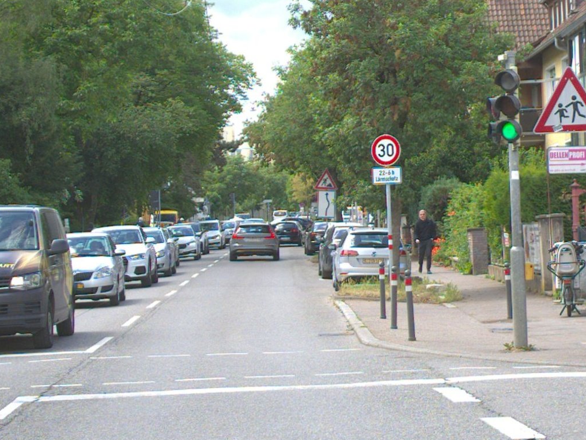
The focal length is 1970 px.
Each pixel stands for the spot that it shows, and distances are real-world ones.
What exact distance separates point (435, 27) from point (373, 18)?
4.06 ft

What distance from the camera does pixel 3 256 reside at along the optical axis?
85.9 feet

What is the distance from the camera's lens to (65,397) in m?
18.6

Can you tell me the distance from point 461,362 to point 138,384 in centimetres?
390

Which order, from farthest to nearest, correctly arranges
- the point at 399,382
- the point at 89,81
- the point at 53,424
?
the point at 89,81 > the point at 399,382 > the point at 53,424

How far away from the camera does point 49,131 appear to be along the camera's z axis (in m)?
75.4

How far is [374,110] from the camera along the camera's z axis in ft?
129

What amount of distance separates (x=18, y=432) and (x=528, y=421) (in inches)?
155

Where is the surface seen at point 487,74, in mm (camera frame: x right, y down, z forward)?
(3756, -2796, 38071)

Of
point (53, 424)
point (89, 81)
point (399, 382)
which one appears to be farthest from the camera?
point (89, 81)

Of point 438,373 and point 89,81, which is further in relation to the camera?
point 89,81

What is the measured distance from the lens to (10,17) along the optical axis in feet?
236

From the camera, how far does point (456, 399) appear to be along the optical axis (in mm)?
17135

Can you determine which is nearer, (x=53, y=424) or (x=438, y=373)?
(x=53, y=424)

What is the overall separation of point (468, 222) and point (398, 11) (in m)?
24.2

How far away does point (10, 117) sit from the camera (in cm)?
7490

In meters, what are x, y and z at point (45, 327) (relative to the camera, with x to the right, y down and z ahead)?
(-3.19, 1.37, 25.54)

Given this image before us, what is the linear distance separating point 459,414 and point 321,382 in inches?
154

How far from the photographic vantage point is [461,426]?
1488 cm

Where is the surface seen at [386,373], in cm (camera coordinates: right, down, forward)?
(98, 160, 2066)

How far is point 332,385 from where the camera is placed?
19136 mm

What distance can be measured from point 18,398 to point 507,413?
5.08 metres
